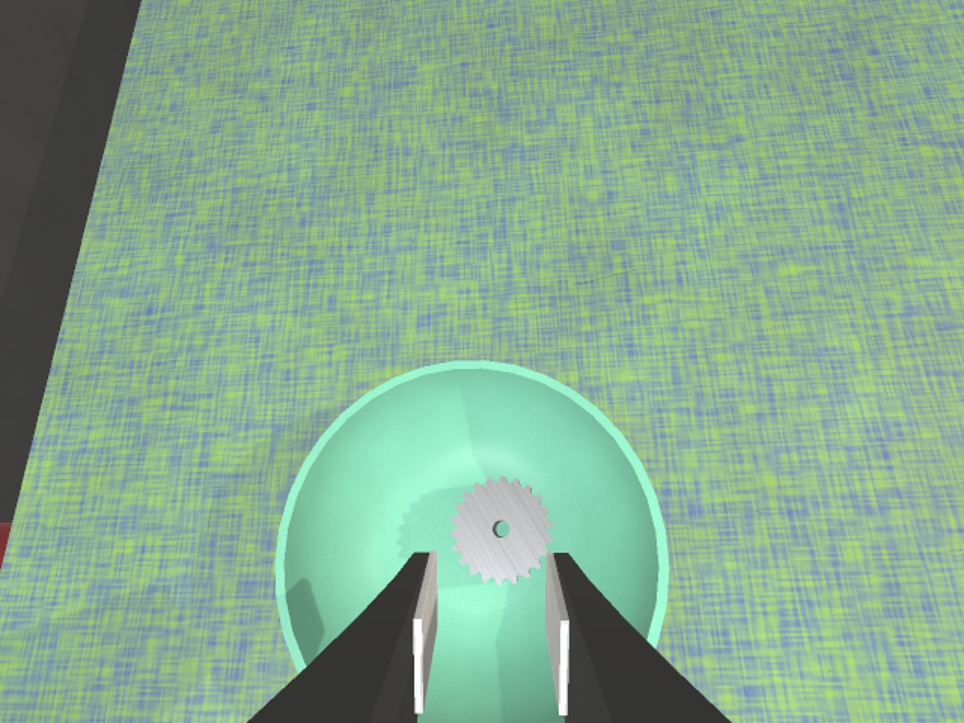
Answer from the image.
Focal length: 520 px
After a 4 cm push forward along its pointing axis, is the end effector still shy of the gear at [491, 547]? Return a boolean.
True
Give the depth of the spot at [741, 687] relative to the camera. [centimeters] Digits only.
17.9
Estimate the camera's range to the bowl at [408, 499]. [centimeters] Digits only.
20.5
